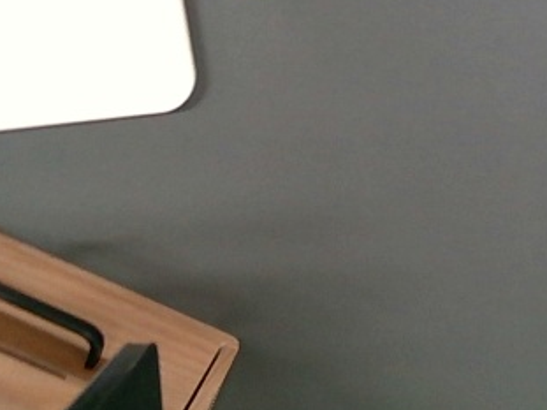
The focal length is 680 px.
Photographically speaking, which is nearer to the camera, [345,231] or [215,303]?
[345,231]

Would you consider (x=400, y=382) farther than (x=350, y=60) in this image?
Yes

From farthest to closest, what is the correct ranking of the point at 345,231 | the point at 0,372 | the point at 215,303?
the point at 215,303 > the point at 345,231 > the point at 0,372

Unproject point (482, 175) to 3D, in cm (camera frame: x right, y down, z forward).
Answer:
(19.5, -2.7, 61.4)

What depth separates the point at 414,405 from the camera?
27.68 inches

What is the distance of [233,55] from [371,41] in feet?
0.419

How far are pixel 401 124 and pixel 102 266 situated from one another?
327 mm

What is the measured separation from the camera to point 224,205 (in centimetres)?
67.2

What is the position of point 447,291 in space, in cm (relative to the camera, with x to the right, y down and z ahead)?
(17.0, 8.4, 65.8)

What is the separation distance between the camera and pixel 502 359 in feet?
2.197

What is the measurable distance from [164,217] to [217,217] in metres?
0.051

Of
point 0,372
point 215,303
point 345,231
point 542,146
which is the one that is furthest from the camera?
point 215,303

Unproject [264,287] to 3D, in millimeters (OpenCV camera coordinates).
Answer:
(-6, 80, 692)

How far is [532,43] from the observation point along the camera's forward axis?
0.567m

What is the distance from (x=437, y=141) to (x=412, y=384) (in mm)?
253

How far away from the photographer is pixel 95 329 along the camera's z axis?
0.607m

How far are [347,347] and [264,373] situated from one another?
9.0 centimetres

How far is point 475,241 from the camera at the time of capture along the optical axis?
0.636 meters

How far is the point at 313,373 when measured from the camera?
712 mm

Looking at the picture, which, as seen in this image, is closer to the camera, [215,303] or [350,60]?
[350,60]

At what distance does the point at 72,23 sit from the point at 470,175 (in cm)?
39.1

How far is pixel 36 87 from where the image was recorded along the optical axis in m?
0.667

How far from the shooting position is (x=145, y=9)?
62.4 centimetres
